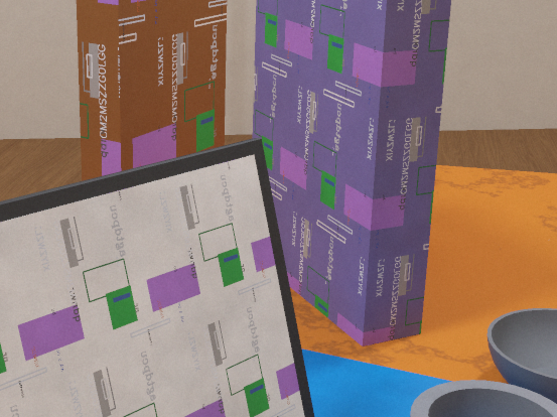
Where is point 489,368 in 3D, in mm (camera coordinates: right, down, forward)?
(158, 120, 747)

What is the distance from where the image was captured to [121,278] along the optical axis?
51.8 centimetres

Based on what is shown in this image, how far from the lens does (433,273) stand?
2.993ft

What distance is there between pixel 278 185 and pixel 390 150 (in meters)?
0.166

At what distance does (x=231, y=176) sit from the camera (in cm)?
57.6

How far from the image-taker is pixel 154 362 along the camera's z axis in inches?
20.93

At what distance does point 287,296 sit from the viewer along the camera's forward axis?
1.987 ft

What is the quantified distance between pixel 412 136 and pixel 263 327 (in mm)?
214

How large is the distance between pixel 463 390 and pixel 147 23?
1.755 ft

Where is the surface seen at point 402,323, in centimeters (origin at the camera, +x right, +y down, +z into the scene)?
(9.7, 9.1, 78.2)

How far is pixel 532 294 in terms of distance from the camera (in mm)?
876

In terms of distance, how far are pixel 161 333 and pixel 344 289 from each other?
0.897 feet

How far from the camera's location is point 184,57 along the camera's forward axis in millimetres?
1059

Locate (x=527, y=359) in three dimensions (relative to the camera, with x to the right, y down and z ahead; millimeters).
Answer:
(185, 112, 742)

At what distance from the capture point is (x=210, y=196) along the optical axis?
1.850 feet

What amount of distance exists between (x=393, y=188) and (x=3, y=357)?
35.2cm

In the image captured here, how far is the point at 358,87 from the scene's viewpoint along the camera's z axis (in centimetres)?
72.8
